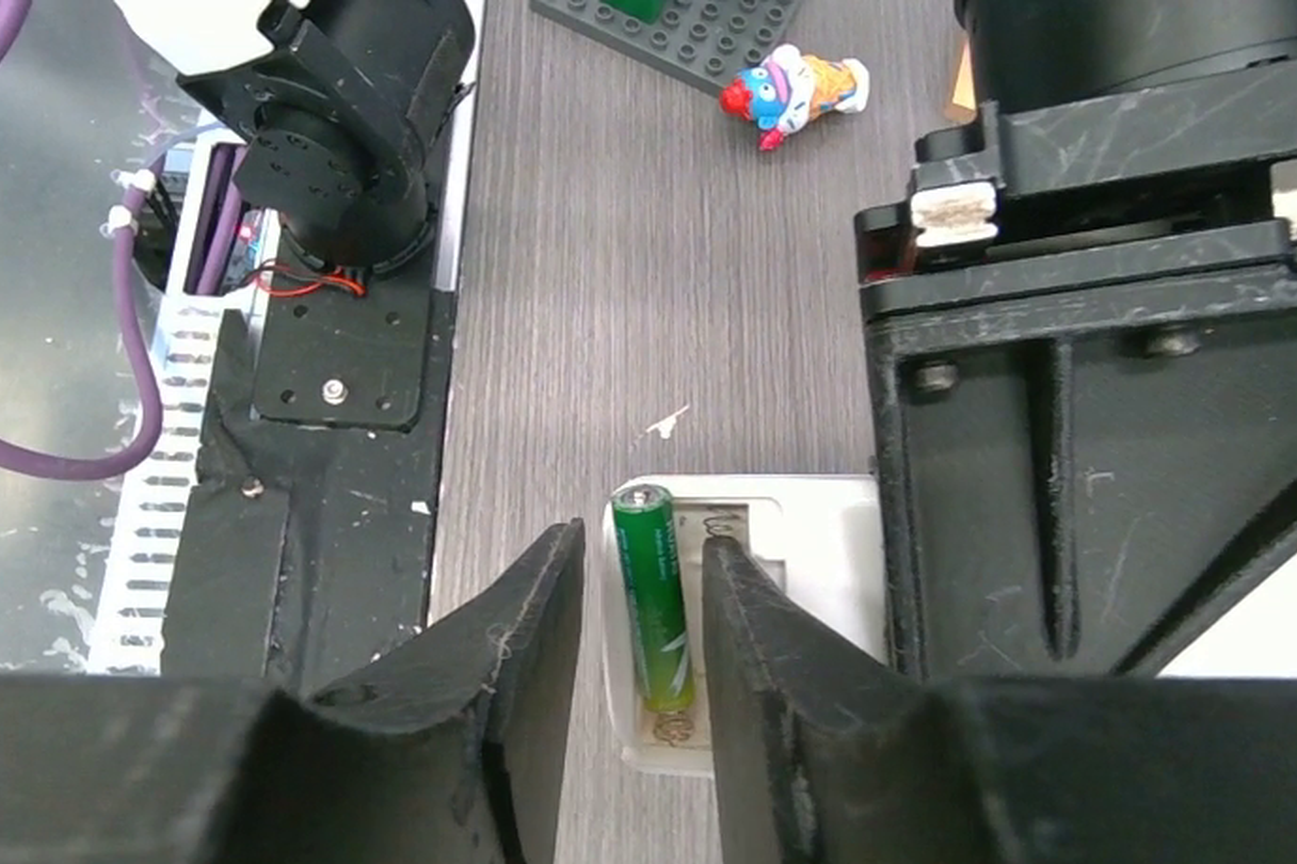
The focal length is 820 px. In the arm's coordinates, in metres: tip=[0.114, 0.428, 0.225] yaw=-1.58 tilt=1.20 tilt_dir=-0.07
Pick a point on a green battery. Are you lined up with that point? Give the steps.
Green battery: pixel (652, 603)
Going straight down, the gripper lands at: (639, 546)
Error right in the picture: about 0.001 m
Error up in the picture: about -0.012 m
Picture right, in the arm's axes = (cos(yaw), sin(yaw)) = (cos(-1.58), sin(-1.58)) = (-0.009, -1.000)
Picture up, in the arm's axes = (-sin(yaw), cos(yaw)) = (1.000, -0.009)
Move = error right * picture right + error up * picture up = 0.001 * (-0.009, -1.000) + (-0.012) * (1.000, -0.009) = (-0.012, -0.001) m
New position = tip + move = (0.114, 0.428) + (-0.012, -0.001) = (0.102, 0.427) m
Distance to move = sqrt((-0.012)^2 + (-0.001)^2) = 0.012 m
Lined up (within 0.02 m)? 0.012 < 0.02, so yes
